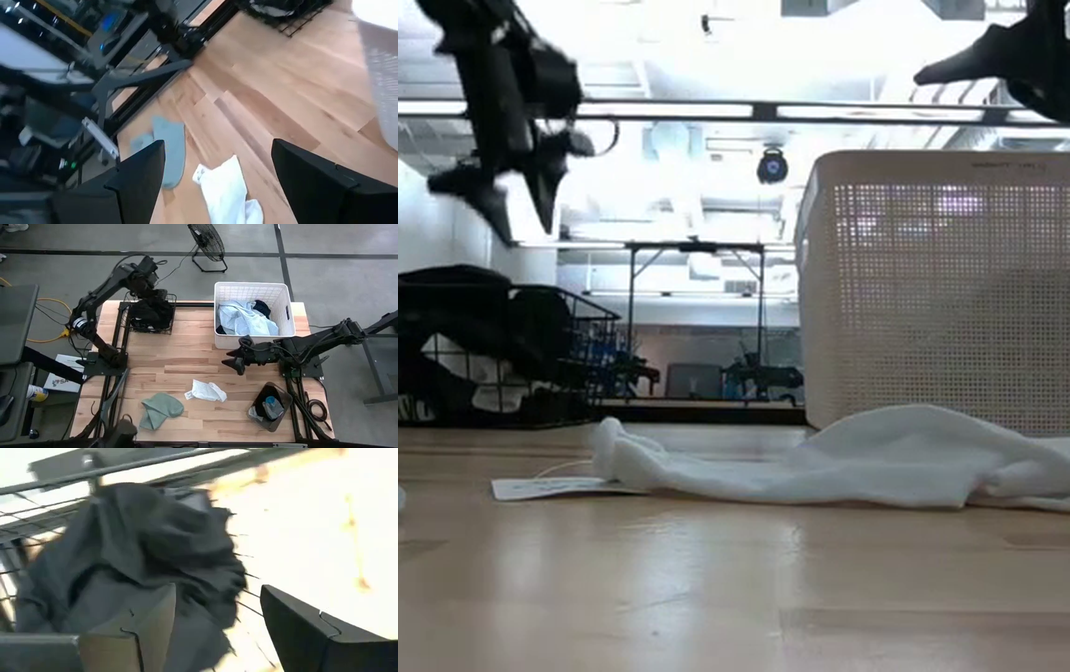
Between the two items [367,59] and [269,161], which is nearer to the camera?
[367,59]

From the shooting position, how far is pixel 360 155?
0.272m

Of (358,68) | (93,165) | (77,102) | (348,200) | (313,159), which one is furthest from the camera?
(93,165)

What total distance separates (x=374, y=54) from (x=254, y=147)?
253 mm

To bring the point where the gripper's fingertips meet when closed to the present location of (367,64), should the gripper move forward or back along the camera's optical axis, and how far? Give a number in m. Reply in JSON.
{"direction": "forward", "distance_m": 0.050}

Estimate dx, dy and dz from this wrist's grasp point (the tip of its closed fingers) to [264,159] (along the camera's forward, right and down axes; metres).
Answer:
(0.238, 0.095, 0.062)

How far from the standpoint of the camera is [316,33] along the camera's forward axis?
40.9 cm

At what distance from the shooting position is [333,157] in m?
0.289

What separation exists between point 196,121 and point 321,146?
0.270 metres

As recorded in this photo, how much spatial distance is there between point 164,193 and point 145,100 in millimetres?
324

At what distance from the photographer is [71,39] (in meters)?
3.238

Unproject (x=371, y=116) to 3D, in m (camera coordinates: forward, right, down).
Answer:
(0.286, 0.240, 0.006)

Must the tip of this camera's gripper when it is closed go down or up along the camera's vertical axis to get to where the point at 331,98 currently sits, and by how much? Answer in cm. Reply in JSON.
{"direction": "up", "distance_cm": 4.0}

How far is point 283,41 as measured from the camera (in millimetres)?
453

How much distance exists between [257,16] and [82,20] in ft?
11.759

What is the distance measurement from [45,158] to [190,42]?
24.71 inches

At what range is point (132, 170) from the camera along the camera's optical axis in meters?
0.070

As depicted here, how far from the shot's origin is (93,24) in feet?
10.829

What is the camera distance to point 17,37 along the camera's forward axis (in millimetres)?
2920

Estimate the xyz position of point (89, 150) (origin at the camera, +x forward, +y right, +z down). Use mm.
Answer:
(705, -399, 133)

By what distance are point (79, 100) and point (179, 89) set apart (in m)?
0.304

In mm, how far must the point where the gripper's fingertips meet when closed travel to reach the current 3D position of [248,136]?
289

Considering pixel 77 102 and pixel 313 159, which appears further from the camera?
pixel 77 102

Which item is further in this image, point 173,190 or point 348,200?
point 173,190

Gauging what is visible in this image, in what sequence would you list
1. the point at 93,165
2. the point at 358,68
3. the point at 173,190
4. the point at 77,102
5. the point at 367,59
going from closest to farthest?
the point at 367,59
the point at 358,68
the point at 173,190
the point at 77,102
the point at 93,165

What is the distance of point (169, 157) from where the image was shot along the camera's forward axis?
472 mm

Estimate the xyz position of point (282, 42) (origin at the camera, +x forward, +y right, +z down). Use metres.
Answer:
(0.452, 0.178, -0.158)
